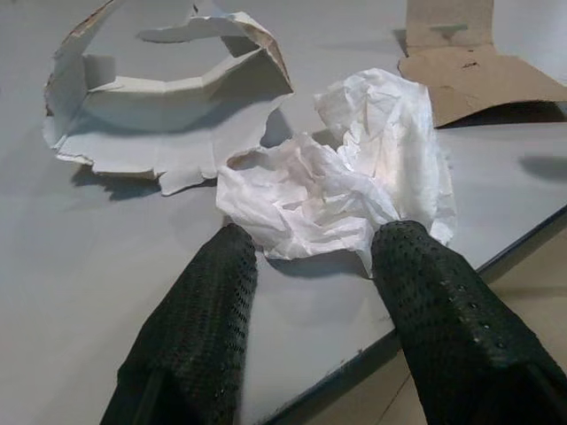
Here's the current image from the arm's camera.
What's the z-distance of the point at (x=19, y=155) from the camera? Roughly is fine. -> ~174 millimeters
Of the point at (x=47, y=379) and the point at (x=269, y=185), is the latter farther from the camera? -> yes
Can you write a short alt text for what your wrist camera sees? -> Two dark, textured gripper fingers reach towards crumpled white paper on a table, with torn pieces of packaging behind it.
Tell me how far into the scene the point at (x=435, y=337) sits, measured from the camera. Roughly is fine. -> ~68 millimeters
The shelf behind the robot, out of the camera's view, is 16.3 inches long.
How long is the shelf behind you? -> The shelf behind me is 16.3 inches long.
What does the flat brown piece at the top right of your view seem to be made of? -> It seems to be made of cardboard.
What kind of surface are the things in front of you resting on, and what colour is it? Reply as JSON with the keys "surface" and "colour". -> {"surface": "tabletop", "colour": "light grey"}
how far between the point at (x=291, y=291) and the point at (x=269, y=185)
Roughly is fine. -> ~36 millimeters
